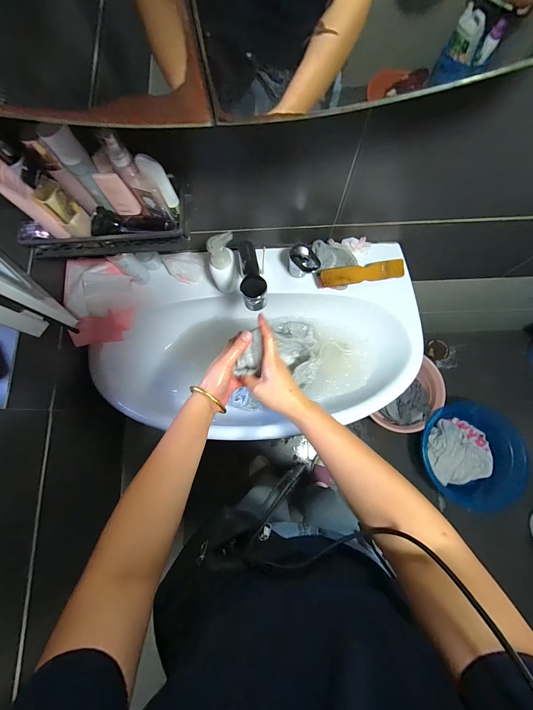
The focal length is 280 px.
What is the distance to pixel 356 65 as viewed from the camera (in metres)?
1.616

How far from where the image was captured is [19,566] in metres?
0.480

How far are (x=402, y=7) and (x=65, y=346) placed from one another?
8.014 feet

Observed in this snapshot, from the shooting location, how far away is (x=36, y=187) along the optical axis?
1.353 ft

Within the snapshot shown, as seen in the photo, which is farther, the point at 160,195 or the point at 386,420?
the point at 386,420

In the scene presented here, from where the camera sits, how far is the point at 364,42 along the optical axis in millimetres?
1535

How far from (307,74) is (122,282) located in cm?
52.4

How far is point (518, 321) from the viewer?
1.308 metres

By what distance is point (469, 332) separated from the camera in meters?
1.491

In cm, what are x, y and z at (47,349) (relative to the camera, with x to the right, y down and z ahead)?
(-43.6, -1.0, 55.8)

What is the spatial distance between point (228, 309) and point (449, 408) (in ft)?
3.989

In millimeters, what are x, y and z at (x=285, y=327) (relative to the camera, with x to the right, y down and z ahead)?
(52, -75, 755)

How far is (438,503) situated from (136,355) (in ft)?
4.643

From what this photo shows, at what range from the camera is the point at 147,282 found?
0.714m

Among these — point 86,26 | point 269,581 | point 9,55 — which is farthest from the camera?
point 86,26

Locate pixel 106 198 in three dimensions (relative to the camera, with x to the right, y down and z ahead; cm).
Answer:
(-26.5, -26.0, 46.5)

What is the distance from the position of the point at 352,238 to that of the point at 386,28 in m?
1.759

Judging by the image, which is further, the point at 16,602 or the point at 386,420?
the point at 386,420

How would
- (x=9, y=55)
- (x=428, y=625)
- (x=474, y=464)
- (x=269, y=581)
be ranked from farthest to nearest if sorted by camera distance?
(x=474, y=464) → (x=9, y=55) → (x=269, y=581) → (x=428, y=625)

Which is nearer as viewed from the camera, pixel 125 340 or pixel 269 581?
pixel 269 581

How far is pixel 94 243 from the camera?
19.88 inches

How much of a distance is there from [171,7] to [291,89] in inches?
9.63

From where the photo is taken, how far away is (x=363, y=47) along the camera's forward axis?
5.087ft
